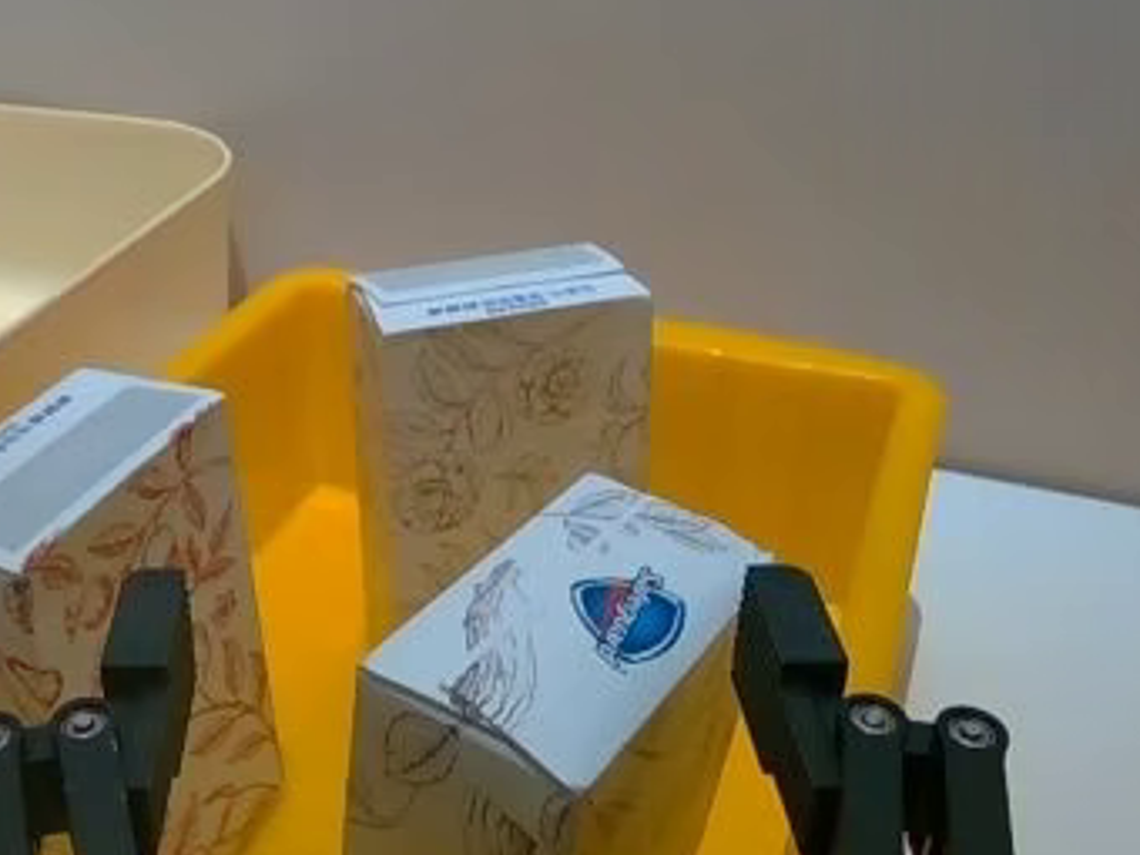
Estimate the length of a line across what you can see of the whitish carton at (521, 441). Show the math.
Actual size ≈ 6.3 cm
Edges: (360, 450), (641, 435)
Size in pixels = √((641 − 360)² + (450 − 435)²) = 281 px
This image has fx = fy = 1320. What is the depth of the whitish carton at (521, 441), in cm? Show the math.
Depth = focal length × actual size ÷ size in pixels = 1320 × 6.3 ÷ 281 = 29.6 cm
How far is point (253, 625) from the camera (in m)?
0.267
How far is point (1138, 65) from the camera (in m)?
0.343
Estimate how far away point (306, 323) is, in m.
0.370
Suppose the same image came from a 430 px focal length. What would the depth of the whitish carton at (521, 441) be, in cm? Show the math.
Depth = focal length × actual size ÷ size in pixels = 430 × 6.3 ÷ 281 = 9.6 cm
